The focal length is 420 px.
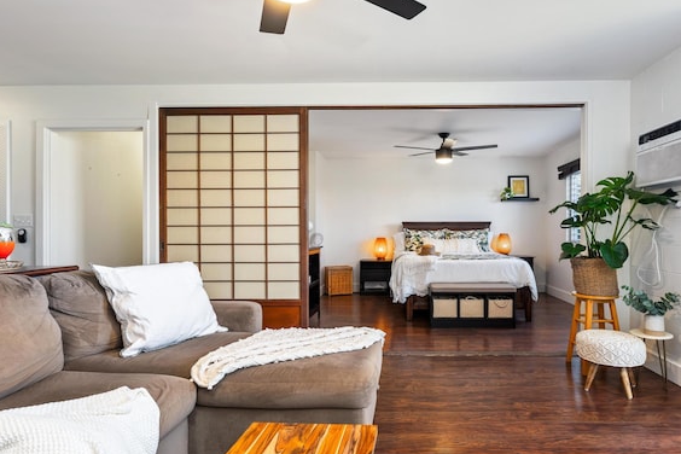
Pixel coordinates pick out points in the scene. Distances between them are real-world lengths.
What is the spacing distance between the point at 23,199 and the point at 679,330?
210 inches

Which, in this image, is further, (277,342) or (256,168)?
(256,168)

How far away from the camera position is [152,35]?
278 centimetres

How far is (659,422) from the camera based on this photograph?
7.49ft

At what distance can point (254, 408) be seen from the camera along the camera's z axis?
5.85 ft

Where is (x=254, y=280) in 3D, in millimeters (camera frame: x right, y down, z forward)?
(-780, 487, 3756)

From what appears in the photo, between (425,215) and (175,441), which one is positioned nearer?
(175,441)

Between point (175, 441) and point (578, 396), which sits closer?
point (175, 441)

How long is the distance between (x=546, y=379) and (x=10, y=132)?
4871 mm

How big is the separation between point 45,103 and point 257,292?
8.29 feet

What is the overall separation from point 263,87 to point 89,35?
1.33 m

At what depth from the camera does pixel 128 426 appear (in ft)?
4.20

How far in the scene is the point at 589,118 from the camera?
3519 mm

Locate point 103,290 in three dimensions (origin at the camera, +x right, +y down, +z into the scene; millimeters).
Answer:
(-1238, 332, 2173)

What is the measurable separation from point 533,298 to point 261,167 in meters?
3.39

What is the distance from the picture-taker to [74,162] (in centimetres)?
406

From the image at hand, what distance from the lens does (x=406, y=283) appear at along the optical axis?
16.2 ft

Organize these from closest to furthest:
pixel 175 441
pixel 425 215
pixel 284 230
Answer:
pixel 175 441 → pixel 284 230 → pixel 425 215

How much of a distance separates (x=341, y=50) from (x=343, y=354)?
2098 millimetres

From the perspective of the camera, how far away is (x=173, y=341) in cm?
218

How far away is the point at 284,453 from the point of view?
4.00ft

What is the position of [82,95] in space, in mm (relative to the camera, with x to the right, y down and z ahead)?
(-2283, -1158, 3722)

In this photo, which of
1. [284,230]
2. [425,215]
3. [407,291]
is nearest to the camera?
[284,230]
